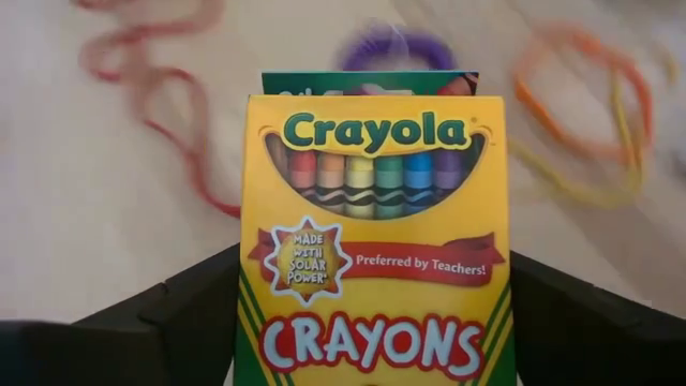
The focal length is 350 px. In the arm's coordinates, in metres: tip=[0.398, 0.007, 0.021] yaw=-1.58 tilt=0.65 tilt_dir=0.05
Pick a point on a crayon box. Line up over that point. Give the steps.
Crayon box: pixel (375, 236)
Spot straight below the gripper: (374, 254)
Gap right in the image ≈ -0.001 m
Gap up in the image ≈ 0.001 m
Image right, in the arm's axes = (cos(yaw), sin(yaw)) = (cos(-1.58), sin(-1.58)) = (-0.009, -1.000)
Image up, in the arm's axes = (-sin(yaw), cos(yaw)) = (1.000, -0.009)
Move = gap right · image right + gap up · image up = -0.001 · (-0.009, -1.000) + 0.001 · (1.000, -0.009) = (0.001, 0.001) m
Goal = tip + move = (0.398, 0.007) + (0.001, 0.001) = (0.399, 0.008) m
Length of the move = √(0.001² + 0.001²) = 0.001 m
Lined up to begin with (within 0.02 m)? 0.001 < 0.02, so yes
